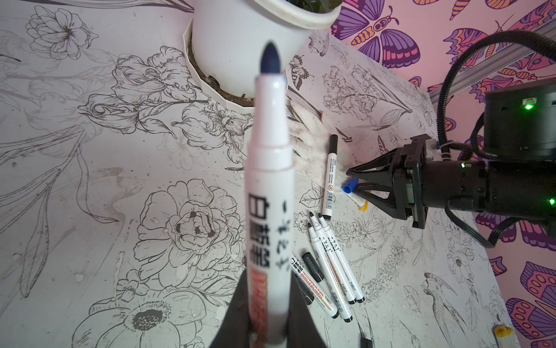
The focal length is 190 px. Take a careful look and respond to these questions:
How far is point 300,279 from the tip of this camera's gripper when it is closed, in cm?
17.3

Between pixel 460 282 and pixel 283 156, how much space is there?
0.604m

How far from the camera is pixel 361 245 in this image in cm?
32.1

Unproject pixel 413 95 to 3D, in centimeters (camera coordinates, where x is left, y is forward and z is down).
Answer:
(-46.6, 62.3, -22.5)

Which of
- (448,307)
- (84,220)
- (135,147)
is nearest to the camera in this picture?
(84,220)

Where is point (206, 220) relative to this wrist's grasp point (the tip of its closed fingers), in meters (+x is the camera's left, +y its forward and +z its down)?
(0.071, 0.127, 0.003)

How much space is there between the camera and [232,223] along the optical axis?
0.235m

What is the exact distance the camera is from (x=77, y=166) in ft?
0.603

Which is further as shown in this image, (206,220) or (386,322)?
(386,322)

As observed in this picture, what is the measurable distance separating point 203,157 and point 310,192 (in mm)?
167

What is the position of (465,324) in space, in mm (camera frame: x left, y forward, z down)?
(-389, 384, 283)

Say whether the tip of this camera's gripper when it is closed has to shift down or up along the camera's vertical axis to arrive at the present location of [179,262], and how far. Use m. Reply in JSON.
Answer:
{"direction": "down", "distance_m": 0.037}

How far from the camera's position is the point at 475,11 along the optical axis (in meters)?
0.465

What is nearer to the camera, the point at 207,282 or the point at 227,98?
the point at 207,282

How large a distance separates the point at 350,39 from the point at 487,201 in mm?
476

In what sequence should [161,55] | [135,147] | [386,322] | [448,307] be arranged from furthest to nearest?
[448,307], [386,322], [161,55], [135,147]

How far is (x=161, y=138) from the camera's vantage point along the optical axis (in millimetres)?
227

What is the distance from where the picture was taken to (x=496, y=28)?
50.1 cm

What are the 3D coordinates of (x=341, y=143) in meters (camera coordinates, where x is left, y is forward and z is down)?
(-0.136, 0.367, -0.048)

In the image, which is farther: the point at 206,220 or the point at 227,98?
the point at 227,98

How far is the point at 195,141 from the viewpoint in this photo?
0.244m

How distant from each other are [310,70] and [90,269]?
434 millimetres

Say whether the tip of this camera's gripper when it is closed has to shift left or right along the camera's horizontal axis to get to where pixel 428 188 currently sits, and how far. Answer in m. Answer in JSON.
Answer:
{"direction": "right", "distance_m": 0.196}

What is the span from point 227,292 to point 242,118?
0.210 metres

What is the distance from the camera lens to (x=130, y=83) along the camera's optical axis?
0.229m

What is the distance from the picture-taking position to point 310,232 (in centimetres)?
27.5

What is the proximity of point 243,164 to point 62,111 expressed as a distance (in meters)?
0.189
